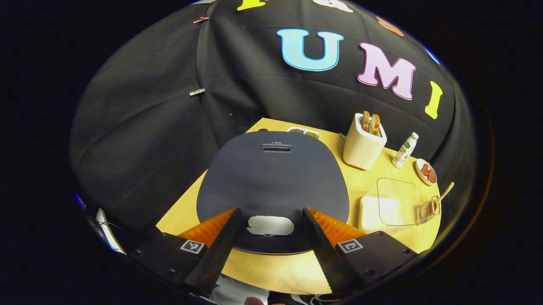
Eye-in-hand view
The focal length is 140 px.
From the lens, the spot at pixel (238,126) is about 90.4 cm away.
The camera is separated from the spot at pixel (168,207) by 65.9 cm.
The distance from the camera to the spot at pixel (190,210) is 32.7 cm.
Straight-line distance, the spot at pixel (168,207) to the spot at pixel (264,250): 92.9 cm.
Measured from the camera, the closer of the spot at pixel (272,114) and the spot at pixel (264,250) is the spot at pixel (264,250).
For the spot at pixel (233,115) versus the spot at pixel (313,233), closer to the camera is the spot at pixel (313,233).
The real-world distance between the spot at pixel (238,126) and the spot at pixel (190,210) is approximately 71.2 cm.
